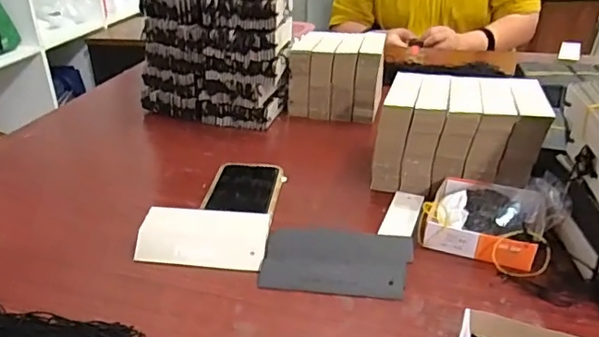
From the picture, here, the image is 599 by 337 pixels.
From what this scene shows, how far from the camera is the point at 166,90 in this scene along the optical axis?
824 mm

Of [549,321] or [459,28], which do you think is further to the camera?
[459,28]

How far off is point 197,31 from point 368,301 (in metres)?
0.493

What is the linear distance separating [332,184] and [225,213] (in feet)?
0.532

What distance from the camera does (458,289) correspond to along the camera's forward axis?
0.470 m

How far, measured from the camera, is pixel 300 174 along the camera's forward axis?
2.144 ft

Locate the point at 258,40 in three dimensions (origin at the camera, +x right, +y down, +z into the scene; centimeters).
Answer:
(-6.0, -17.4, 73.7)

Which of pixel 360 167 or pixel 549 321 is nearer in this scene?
pixel 549 321

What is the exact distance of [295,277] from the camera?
473mm

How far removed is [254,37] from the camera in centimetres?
73.6

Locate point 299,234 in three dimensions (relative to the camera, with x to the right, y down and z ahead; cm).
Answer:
(-0.1, 6.6, 50.9)

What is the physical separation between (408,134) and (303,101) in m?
0.279

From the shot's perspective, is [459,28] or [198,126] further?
[459,28]

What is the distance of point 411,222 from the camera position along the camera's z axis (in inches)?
22.20

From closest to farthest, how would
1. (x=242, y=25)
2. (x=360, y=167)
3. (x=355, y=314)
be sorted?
(x=355, y=314), (x=360, y=167), (x=242, y=25)

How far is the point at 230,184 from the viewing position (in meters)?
0.841

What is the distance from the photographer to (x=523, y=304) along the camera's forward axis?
1.491ft

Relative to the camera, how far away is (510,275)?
1.615 ft

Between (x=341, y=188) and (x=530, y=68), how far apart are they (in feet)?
1.288

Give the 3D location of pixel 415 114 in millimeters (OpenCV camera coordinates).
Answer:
(122, -55, 588)

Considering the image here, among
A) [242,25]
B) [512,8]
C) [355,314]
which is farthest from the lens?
[512,8]

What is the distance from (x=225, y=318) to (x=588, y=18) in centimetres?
174.9

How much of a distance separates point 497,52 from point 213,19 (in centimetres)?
86.7
